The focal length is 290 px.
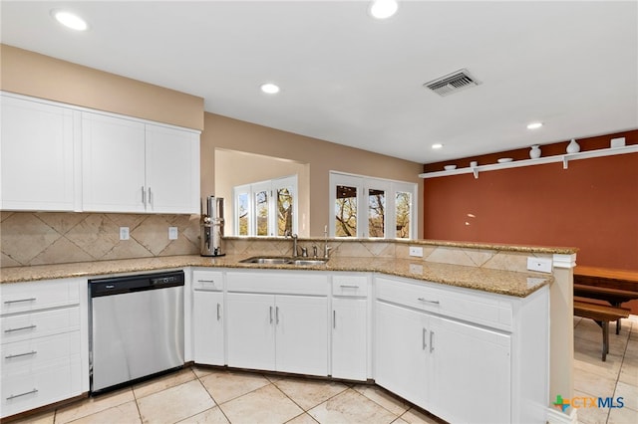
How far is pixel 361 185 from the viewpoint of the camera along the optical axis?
201 inches

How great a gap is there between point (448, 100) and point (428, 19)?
1.37 m

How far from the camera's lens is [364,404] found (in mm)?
2008

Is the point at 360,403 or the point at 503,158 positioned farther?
the point at 503,158

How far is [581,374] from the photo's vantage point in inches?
96.5

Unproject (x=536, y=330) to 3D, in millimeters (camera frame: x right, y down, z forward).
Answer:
(1272, 696, 1702)

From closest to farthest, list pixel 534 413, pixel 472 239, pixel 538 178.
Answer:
pixel 534 413 → pixel 538 178 → pixel 472 239

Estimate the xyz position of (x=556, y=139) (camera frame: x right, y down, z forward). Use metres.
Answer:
(3.54, -1.07, 4.34)

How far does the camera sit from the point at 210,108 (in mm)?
3148

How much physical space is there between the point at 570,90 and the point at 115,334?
14.3 ft

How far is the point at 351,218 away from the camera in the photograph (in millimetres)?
5012

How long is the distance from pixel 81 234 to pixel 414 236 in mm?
5486

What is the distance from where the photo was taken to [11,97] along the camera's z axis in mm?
2027

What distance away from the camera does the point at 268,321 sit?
7.65ft

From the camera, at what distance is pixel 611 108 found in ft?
10.3

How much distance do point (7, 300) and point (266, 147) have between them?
271cm

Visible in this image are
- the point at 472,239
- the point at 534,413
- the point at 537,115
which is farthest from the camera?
the point at 472,239

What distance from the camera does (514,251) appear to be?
2.00 m

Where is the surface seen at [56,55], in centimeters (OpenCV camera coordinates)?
(-195, -116, 216)

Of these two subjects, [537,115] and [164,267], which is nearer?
[164,267]

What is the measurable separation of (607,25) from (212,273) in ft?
10.5

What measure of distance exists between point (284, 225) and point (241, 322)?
282 cm

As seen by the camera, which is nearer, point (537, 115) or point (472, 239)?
point (537, 115)
